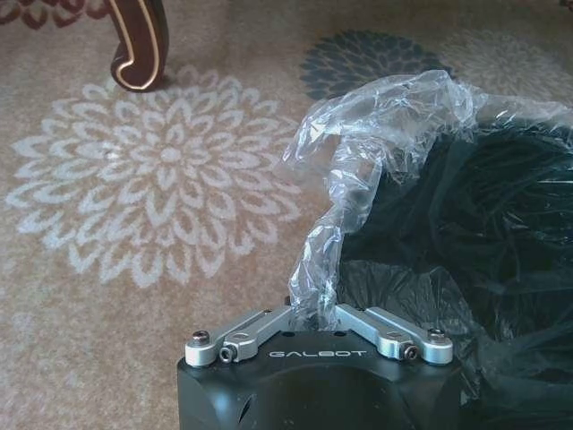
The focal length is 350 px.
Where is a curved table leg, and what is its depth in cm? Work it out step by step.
Position in the image: (138, 63)
Edge pixels: (118, 46), (167, 43)
Apparent span = sqrt((167 - 118)^2 + (46 - 43)^2) = 49 px
True span ≈ 7.6 cm
Depth = focal length * true span / apparent span = 350 * 7.6 / 49 = 54.3 cm
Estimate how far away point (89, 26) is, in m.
0.692
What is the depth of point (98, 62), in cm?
64.6
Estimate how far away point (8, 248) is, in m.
0.450
